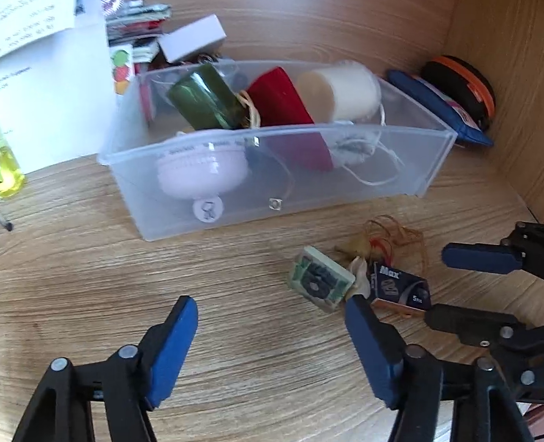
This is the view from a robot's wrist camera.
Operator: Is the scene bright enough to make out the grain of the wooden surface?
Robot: Yes, the lighting is bright enough to see the wood grain clearly.
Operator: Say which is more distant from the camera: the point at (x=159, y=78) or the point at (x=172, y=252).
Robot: the point at (x=159, y=78)
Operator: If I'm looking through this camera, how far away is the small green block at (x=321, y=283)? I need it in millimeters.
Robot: 140 millimetres
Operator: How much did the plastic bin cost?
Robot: The photo can't show what the bin cost, so I can't tell.
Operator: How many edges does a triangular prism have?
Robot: A triangular prism has nine edges.
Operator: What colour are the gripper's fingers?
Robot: Black and dark blue-grey
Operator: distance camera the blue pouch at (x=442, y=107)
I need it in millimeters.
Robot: 301 millimetres
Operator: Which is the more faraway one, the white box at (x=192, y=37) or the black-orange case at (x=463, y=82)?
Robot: the black-orange case
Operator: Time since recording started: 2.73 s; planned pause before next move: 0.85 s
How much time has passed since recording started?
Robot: 2.73 s
